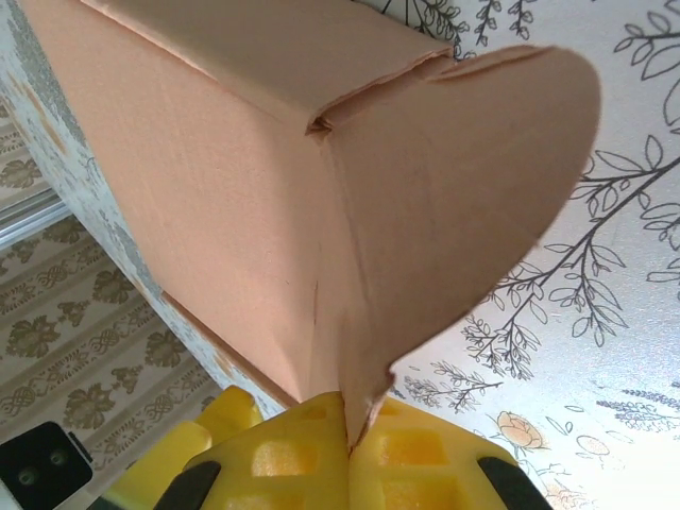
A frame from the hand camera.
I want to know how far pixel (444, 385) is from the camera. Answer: Pixel (444, 385) is at a depth of 16.0 cm.
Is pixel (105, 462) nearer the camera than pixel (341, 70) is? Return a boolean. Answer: False
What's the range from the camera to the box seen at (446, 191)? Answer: The estimated depth of the box seen at (446, 191) from the camera is 7.7 cm.
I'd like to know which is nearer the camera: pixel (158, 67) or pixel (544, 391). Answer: Comparing pixel (158, 67) and pixel (544, 391), the smaller distance from the camera belongs to pixel (158, 67).
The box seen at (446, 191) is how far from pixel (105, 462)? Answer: Pixel (105, 462) and the box seen at (446, 191) are 72.4 cm apart.
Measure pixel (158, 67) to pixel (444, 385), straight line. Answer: The distance of pixel (158, 67) from pixel (444, 385) is about 14.0 cm.
